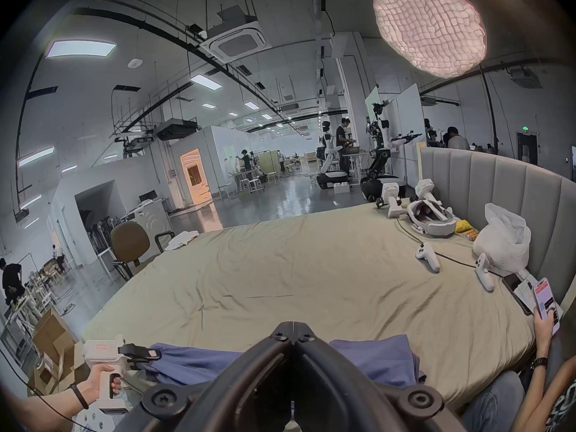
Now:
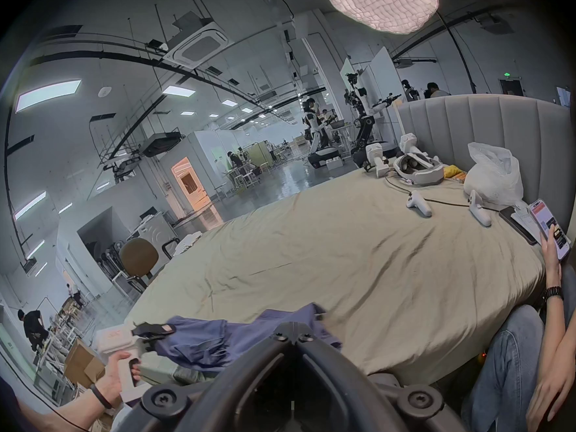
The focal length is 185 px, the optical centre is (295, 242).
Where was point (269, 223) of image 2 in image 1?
[272, 242]
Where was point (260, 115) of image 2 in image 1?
[278, 124]
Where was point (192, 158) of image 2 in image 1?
[203, 151]
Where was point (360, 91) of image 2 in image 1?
[383, 122]
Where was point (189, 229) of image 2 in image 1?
[184, 222]
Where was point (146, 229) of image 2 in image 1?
[143, 213]
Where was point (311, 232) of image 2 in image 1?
[316, 265]
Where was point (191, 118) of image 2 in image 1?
[211, 111]
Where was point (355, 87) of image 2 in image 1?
[379, 118]
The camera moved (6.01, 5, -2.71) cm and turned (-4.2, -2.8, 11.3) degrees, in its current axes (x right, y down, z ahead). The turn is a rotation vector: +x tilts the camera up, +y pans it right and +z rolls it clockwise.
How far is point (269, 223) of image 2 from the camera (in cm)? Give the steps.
Same point in image 1: (272, 242)
Lens distortion: small
Corrected for the turn = (272, 242) rotated by (4.2, 2.8, -11.3) degrees = (280, 232)
Shift in x = 280 - 269 = 11 px
Pixels from centre = 280 - 295 = -15 px
Depth = (focal length × move right - pixels from centre × move ahead) / shift = (185 × 6.01 - (-15) × (-2.71)) / 11 = (1111.85 - 40.65) / 11 = 1071.2 / 11 = 97.4 cm
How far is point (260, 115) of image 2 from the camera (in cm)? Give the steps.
Same point in image 1: (278, 124)
Lens distortion: too large to triangulate
Depth ≈ 632.6 cm
